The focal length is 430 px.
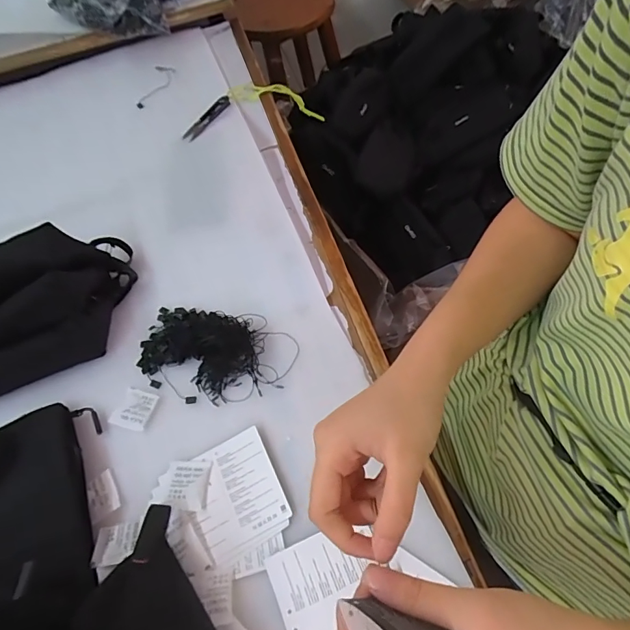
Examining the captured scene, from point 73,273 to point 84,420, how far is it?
0.490 ft

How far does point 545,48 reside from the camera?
0.84 metres

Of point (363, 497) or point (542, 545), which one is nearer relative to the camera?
point (363, 497)

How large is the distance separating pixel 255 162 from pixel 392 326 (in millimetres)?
303

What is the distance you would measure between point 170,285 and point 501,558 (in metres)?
0.43

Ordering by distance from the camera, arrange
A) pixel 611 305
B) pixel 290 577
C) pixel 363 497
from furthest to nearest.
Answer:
pixel 290 577 → pixel 363 497 → pixel 611 305

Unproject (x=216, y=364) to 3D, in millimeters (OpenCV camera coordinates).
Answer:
(-96, 51, 444)

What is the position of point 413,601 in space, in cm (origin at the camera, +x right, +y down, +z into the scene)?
(4.9, 14.2, 20.4)

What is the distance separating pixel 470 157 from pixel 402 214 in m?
0.19

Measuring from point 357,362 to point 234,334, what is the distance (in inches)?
5.18

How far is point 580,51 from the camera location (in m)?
0.25

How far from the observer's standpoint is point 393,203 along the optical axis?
0.76 metres

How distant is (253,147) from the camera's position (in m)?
0.62

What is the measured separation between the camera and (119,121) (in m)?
0.74

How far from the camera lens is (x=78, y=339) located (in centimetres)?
46.7

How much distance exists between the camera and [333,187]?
790 mm

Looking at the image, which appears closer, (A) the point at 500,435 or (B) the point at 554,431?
(B) the point at 554,431

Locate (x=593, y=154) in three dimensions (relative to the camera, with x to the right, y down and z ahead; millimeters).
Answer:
(172, -99, 259)

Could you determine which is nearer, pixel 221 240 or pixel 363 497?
pixel 363 497

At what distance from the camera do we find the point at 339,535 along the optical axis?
9.28 inches

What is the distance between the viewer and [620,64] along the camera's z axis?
0.712 ft

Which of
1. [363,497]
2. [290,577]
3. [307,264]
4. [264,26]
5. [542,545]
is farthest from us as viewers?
[264,26]

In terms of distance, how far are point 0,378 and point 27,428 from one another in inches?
2.59
